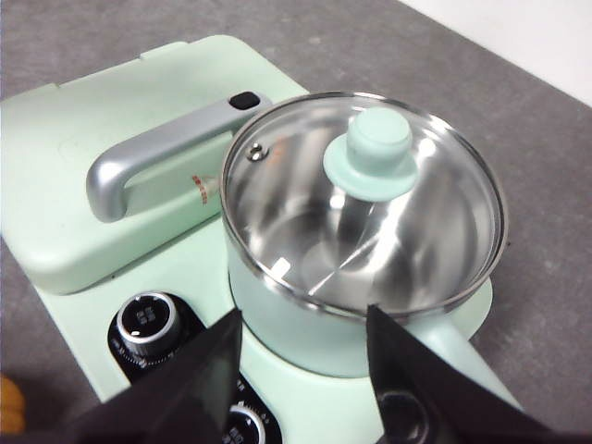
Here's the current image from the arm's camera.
For pointing straight at the pumpkin @ (10, 407), is the needed shift up or down in the camera frame?

down

What is the Euclidean distance from the gripper fingertips to the lid @ (379, 153)? Answer in centimeters.

9.9

5 cm forward along the gripper axis — would that still leave it short of the pumpkin @ (10, 407)?

Yes

Camera view: the pumpkin @ (10, 407) left or right of the gripper?

left

